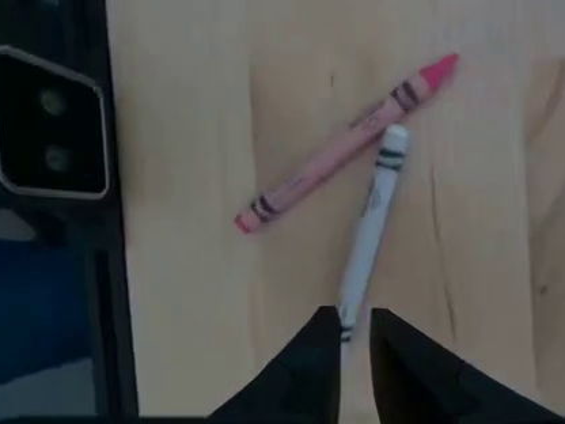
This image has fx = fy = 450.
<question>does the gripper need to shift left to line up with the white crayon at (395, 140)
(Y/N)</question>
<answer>N.</answer>
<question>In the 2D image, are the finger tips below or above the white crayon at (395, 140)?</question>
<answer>Below.</answer>
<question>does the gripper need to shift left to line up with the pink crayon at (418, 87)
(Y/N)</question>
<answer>N.</answer>
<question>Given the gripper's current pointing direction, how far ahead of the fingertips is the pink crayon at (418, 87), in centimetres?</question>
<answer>Approximately 5.8 cm.</answer>
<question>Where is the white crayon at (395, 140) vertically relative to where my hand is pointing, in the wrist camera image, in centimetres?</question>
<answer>Up 3.7 cm.</answer>
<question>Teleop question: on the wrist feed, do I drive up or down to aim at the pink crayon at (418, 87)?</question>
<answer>Up.</answer>
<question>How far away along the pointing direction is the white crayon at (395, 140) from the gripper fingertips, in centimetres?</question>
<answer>Approximately 5.5 cm.</answer>
